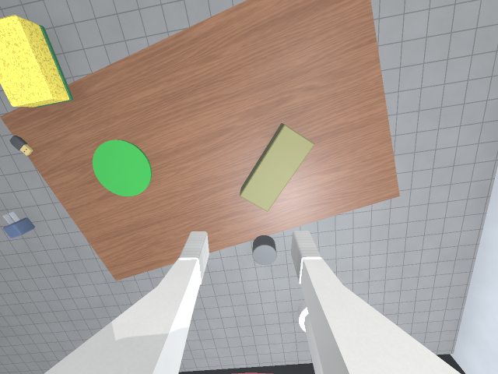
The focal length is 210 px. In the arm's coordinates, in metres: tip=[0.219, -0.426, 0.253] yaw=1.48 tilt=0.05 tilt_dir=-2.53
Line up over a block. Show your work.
Block: pixel (275, 167)
Spot straight below the gripper: (253, 161)
Error right in the image ≈ 0.031 m
Error up in the image ≈ 0.000 m
Image right, in the arm's axes = (cos(yaw), sin(yaw)) = (cos(1.48), sin(1.48)) = (0.091, 0.996)
Image up, in the arm's axes = (-sin(yaw), cos(yaw)) = (-0.996, 0.091)
Move = error right × image right + error up × image up = 0.031 × (0.091, 0.996) + 0.000 × (-0.996, 0.091) = (0.003, 0.031) m
Goal = tip + move = (0.219, -0.426) + (0.003, 0.031) = (0.222, -0.395) m
Length of the move = √(0.003² + 0.031²) = 0.031 m
Lined up before moving (within 0.02 m)? 0.031 ≥ 0.02, so no
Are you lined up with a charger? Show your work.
Charger: pixel (17, 226)
Spot straight below the gripper: (253, 161)
Error right in the image ≈ -0.390 m
Error up in the image ≈ -0.104 m
Image right, in the arm's axes = (cos(yaw), sin(yaw)) = (cos(1.48), sin(1.48)) = (0.091, 0.996)
Image up, in the arm's axes = (-sin(yaw), cos(yaw)) = (-0.996, 0.091)
Move = error right × image right + error up × image up = -0.390 × (0.091, 0.996) + (-0.104) × (-0.996, 0.091) = (0.068, -0.398) m
Goal = tip + move = (0.219, -0.426) + (0.068, -0.398) = (0.287, -0.824) m
Length of the move = √(0.068² + (-0.398)²) = 0.404 m
Lined up (within 0.02 m)? 0.404 ≥ 0.02, so no
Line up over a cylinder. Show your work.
Cylinder: pixel (264, 250)
Spot straight below the gripper: (253, 161)
Error right in the image ≈ 0.017 m
Error up in the image ≈ -0.141 m
Image right, in the arm's axes = (cos(yaw), sin(yaw)) = (cos(1.48), sin(1.48)) = (0.091, 0.996)
Image up, in the arm's axes = (-sin(yaw), cos(yaw)) = (-0.996, 0.091)
Move = error right × image right + error up × image up = 0.017 × (0.091, 0.996) + (-0.141) × (-0.996, 0.091) = (0.142, 0.004) m
Goal = tip + move = (0.219, -0.426) + (0.142, 0.004) = (0.361, -0.422) m
Length of the move = √(0.142² + 0.004²) = 0.142 m
Lined up before moving (within 0.02 m)? 0.142 ≥ 0.02, so no
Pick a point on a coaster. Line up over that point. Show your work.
Coaster: pixel (122, 167)
Spot straight below the gripper: (253, 161)
Error right in the image ≈ -0.204 m
Error up in the image ≈ -0.010 m
Image right, in the arm's axes = (cos(yaw), sin(yaw)) = (cos(1.48), sin(1.48)) = (0.091, 0.996)
Image up, in the arm's axes = (-sin(yaw), cos(yaw)) = (-0.996, 0.091)
Move = error right × image right + error up × image up = -0.204 × (0.091, 0.996) + (-0.010) × (-0.996, 0.091) = (-0.009, -0.204) m
Goal = tip + move = (0.219, -0.426) + (-0.009, -0.204) = (0.210, -0.630) m
Length of the move = √((-0.009)² + (-0.204)²) = 0.204 m
Lined up before moving (within 0.02 m)? 0.204 ≥ 0.02, so no
